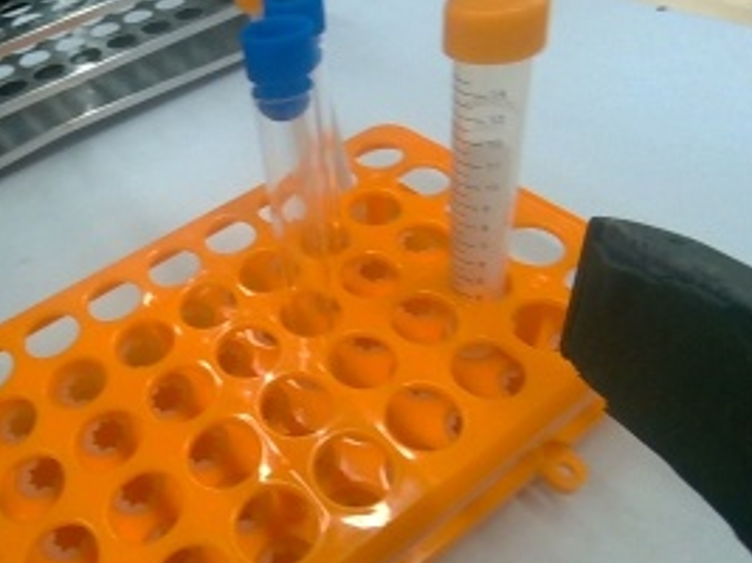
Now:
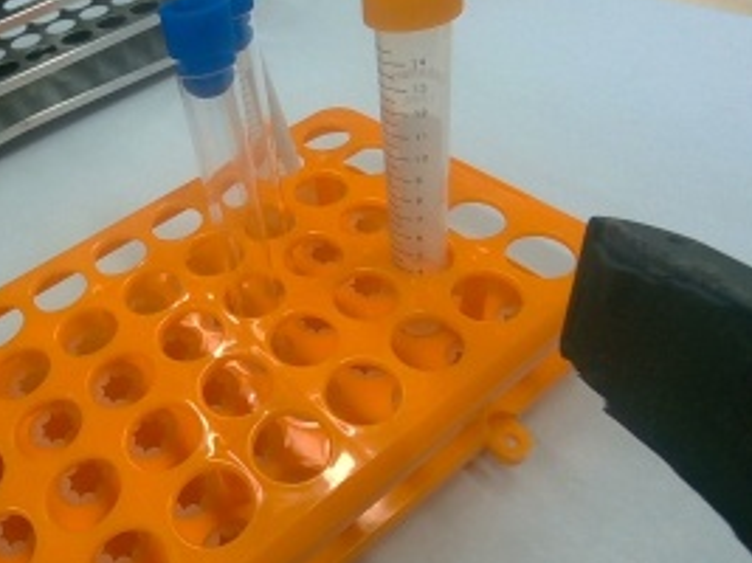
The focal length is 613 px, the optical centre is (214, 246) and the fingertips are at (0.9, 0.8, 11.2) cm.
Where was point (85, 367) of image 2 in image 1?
[143, 379]
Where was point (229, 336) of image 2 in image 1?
[286, 354]
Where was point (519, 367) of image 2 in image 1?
[579, 399]
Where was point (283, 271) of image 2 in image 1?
[339, 290]
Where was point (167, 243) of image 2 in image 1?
[220, 256]
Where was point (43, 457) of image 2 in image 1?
[103, 468]
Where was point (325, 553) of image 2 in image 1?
out of view
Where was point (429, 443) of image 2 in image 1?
[490, 472]
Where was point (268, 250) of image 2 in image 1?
[326, 269]
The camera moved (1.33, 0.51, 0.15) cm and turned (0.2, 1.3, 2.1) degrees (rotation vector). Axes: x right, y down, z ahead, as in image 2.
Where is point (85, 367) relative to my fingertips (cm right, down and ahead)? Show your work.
In image 1: (143, 379)
Lens distortion: small
With the camera's turn undone = (143, 379) rotated by (-0.2, -1.3, -2.1) degrees = (134, 384)
Parallax in x = 134 - 85 = 49 px
Pixels from centre = 134 - 214 = -80 px
Depth = (focal length × move right - pixels from centre × move ahead) / parallax = (613 × 1.33 - (-80) × 0.15) / 49 = (815.29 - (-12)) / 49 = 827.29 / 49 = 16.9 cm
Right of the camera = (x - centre x) × depth / focal length = (85 - 214) × 16.9 / 613 = -3.6 cm
Down from the camera = (y - centre y) × depth / focal length = (367 - 246) × 16.9 / 613 = 3.3 cm
From the fingertips = (right, down, depth) - fingertips = (-3.6, 3.3, 16.9) - (0.9, 0.8, 11.2) = (-4.5, 2.5, 5.7) cm
Is that point where the fingertips would close? no
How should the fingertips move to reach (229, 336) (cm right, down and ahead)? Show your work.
In image 1: (286, 354)
Lens distortion: small
With the camera's turn undone = (286, 354) rotated by (-0.2, -1.3, -2.1) degrees = (276, 353)
Parallax in x = 276 - 229 = 47 px
Pixels from centre = 276 - 214 = 62 px
Depth = (focal length × move right - pixels from centre × move ahead) / parallax = (613 × 1.33 - 62 × 0.15) / 47 = (815.29 - 9.3) / 47 = 805.99 / 47 = 17.1 cm
Right of the camera = (x - centre x) × depth / focal length = (229 - 214) × 17.1 / 613 = 0.4 cm
Down from the camera = (y - centre y) × depth / focal length = (336 - 246) × 17.1 / 613 = 2.5 cm
From the fingertips = (right, down, depth) - fingertips = (0.4, 2.5, 17.1) - (0.9, 0.8, 11.2) = (-0.5, 1.7, 5.9) cm
Is that point where the fingertips would close? no
